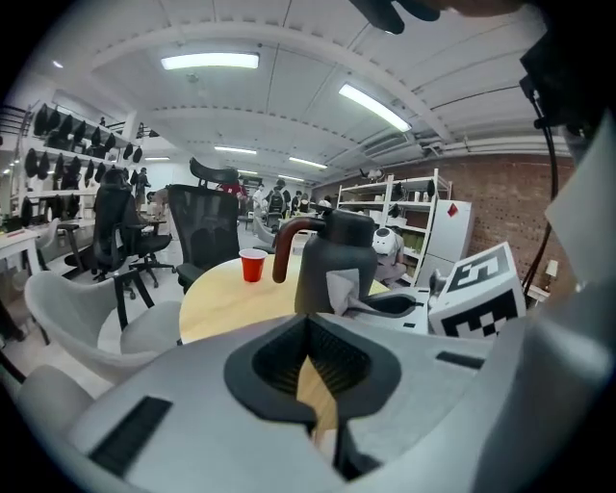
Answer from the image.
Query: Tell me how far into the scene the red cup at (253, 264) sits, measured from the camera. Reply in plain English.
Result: The red cup at (253, 264) sits 1 foot from the camera.
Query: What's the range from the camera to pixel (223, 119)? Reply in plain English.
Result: The distance from the camera to pixel (223, 119) comes out to 8 feet.
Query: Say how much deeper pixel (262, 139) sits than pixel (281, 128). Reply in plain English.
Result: Pixel (262, 139) sits deeper in the scene than pixel (281, 128), by 2 feet.
